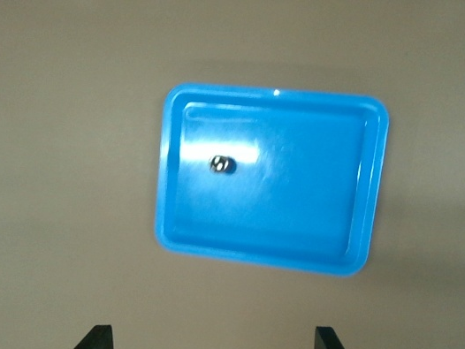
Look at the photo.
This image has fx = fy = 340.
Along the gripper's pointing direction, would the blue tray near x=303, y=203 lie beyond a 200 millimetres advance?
Yep.
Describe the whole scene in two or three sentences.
A shallow blue tray with rounded corners rests on a plain grey-brown surface, seen from above. A small, shiny, dark metallic-looking object lies in the left half of the tray, near a bright reflection of light. Two dark gripper tips are visible along the bottom edge of the picture.
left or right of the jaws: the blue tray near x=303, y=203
Right.
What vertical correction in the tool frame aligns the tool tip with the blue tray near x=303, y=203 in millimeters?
Up: 48 millimetres.
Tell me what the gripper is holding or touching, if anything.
The gripper isn't holding or touching anything.
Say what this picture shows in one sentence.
A blue rectangular tray with a small, shiny dark object in it sits on a plain grey-brown surface.
